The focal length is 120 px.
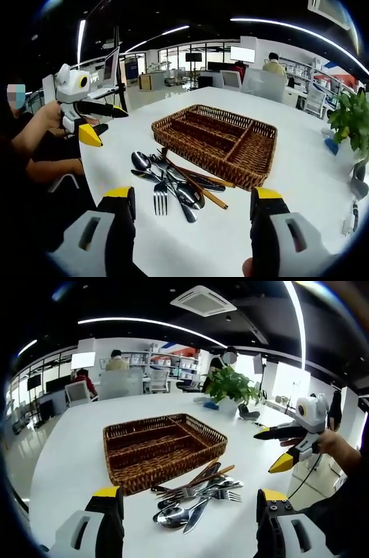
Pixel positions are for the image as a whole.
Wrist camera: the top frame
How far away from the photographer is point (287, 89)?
74.95 inches

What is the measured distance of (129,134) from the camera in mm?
420

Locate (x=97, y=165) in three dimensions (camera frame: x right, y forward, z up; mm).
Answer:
(-277, 277, -92)

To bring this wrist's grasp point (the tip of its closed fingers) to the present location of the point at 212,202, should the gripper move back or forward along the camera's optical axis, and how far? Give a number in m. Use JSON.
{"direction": "forward", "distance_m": 0.075}

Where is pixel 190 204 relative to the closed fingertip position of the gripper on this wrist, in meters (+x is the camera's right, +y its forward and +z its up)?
(-0.012, 0.073, -0.073)

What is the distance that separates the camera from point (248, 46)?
3345mm

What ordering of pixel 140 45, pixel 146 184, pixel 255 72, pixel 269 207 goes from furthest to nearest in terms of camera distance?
pixel 140 45
pixel 255 72
pixel 146 184
pixel 269 207

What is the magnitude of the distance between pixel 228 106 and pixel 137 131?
0.496 m

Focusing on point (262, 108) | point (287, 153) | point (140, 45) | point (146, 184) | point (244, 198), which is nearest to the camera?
point (244, 198)

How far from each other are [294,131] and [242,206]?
1.554ft

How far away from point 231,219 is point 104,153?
0.396 metres

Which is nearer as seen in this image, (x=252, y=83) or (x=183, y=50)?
(x=252, y=83)

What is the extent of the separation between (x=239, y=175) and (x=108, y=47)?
609.0 cm

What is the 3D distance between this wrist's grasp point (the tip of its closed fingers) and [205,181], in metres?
0.126

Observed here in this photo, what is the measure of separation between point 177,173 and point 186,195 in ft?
0.215

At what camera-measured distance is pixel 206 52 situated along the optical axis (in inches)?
170.72

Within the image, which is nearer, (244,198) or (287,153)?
(244,198)

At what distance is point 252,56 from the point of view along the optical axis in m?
2.175

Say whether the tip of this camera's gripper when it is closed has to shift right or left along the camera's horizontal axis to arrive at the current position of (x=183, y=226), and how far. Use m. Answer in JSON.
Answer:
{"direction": "left", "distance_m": 0.023}

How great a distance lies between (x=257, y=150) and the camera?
0.317 meters

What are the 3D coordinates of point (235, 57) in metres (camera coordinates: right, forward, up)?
(1.045, 2.310, 1.792)

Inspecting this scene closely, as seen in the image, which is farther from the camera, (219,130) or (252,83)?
(252,83)

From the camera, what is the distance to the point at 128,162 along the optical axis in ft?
0.974

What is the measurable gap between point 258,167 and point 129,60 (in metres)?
6.716

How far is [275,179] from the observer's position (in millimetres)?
228

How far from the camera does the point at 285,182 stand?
214mm

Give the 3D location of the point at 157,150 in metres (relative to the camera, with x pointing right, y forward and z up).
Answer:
(-0.095, 0.339, -0.047)
